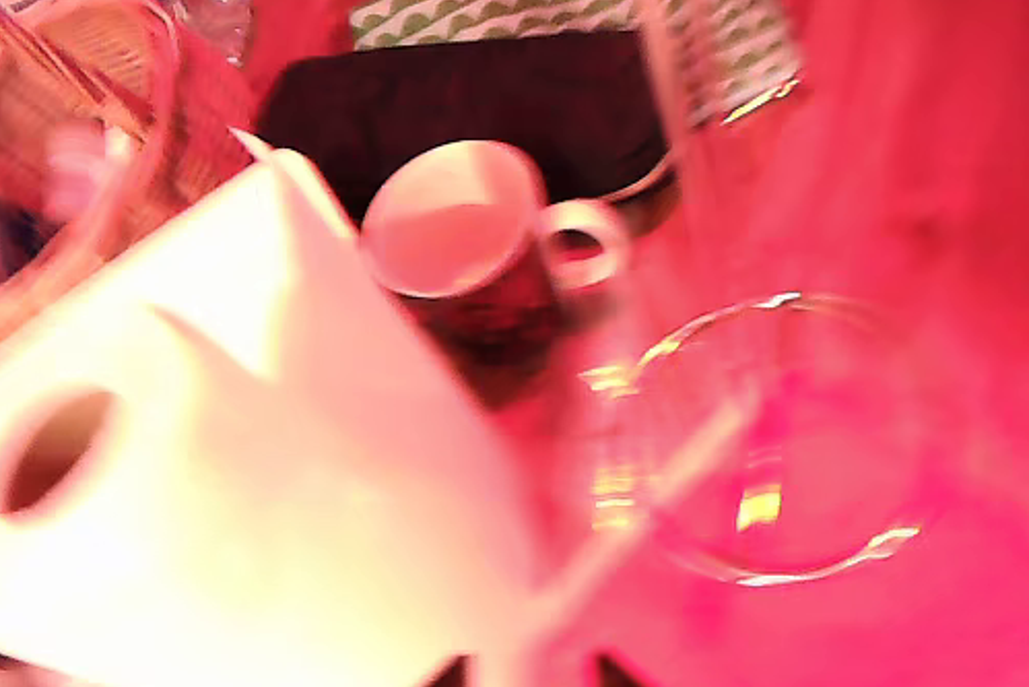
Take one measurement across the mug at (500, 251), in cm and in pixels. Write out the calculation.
Actual size ≈ 9.9 cm
Opposite edges: (407, 163), (561, 309)
Apparent size = sqrt((561 - 407)^2 + (309 - 163)^2) = 212 px
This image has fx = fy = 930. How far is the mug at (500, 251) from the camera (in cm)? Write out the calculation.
Depth = focal length * actual size / apparent size = 930 * 9.9 / 212 = 43.4 cm
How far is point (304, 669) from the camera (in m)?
0.296
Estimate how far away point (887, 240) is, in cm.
42.3
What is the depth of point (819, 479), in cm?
39.5
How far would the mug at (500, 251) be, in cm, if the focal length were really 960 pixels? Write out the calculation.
Depth = focal length * actual size / apparent size = 960 * 9.9 / 212 = 44.8 cm
